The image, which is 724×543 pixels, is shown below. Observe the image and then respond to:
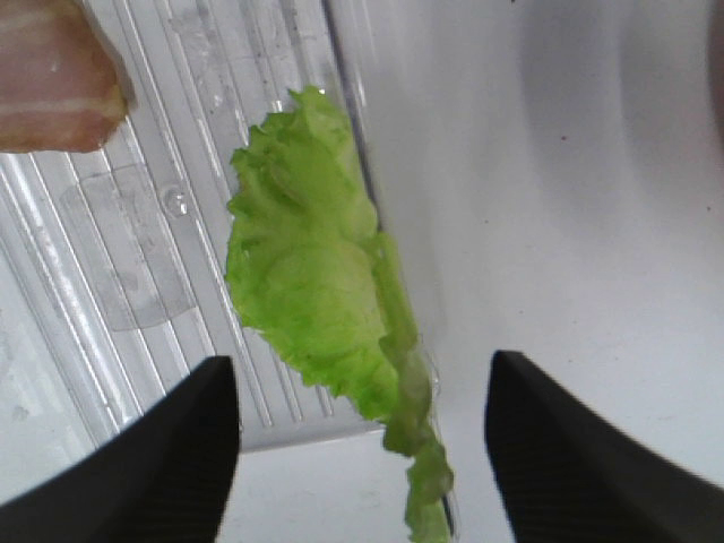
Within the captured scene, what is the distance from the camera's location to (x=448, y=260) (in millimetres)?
176

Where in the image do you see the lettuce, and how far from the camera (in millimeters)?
(307, 284), 169 millimeters

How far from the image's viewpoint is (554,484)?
0.282 ft

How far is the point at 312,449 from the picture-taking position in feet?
0.665

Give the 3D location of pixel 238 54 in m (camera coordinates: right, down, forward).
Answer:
(-0.035, -0.055, 0.162)

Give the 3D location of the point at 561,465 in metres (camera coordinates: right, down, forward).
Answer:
(0.030, 0.032, 0.083)

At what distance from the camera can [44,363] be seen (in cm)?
20.0

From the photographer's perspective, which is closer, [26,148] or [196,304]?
[26,148]

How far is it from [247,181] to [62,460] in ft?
0.455

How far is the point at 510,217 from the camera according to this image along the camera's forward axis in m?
0.170

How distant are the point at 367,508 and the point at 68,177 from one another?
15.5 centimetres

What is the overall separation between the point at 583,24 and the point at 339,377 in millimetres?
126

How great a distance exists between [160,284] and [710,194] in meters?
0.173

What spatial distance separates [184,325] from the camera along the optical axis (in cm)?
19.1

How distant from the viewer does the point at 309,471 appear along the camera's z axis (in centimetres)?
20.5

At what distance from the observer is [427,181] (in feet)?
0.553

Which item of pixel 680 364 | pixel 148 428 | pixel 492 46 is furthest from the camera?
pixel 680 364

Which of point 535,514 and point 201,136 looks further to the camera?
point 201,136
